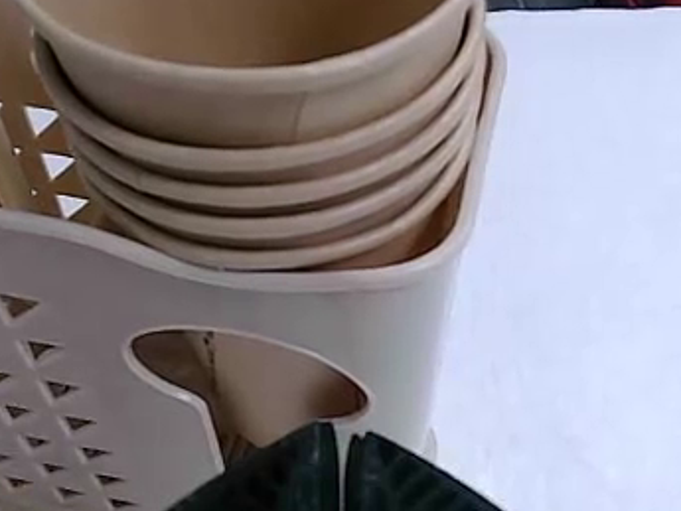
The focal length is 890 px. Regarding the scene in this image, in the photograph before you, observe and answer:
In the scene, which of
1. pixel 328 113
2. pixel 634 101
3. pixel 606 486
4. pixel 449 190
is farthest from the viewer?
pixel 634 101

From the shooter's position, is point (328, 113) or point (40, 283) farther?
point (40, 283)

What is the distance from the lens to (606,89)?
41.3 centimetres

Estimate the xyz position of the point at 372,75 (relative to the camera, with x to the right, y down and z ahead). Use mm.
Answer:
(4, -25, 128)

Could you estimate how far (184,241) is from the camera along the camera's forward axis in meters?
0.15

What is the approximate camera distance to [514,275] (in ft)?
1.13

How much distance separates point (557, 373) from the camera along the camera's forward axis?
1.032 feet

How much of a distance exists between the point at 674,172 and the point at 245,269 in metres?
0.28

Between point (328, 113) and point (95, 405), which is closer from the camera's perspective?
point (328, 113)

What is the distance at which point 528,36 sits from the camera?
1.437ft

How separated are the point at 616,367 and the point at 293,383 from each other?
0.547 feet

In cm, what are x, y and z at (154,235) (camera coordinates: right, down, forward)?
(-3.2, -0.3, 15.5)

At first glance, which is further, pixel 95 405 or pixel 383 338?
pixel 95 405

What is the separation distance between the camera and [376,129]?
135mm

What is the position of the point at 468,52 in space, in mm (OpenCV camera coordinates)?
(20, -32, 144)

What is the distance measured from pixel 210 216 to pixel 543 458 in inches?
7.35

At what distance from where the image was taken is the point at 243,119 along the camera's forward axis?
0.13 metres

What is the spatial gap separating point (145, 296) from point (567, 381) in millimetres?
192

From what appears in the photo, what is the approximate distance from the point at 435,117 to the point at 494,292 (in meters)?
0.20

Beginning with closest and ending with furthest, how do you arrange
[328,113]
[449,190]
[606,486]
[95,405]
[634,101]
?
[328,113]
[449,190]
[95,405]
[606,486]
[634,101]

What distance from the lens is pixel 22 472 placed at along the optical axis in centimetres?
24.4

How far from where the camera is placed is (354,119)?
0.438ft

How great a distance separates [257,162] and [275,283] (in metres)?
0.03
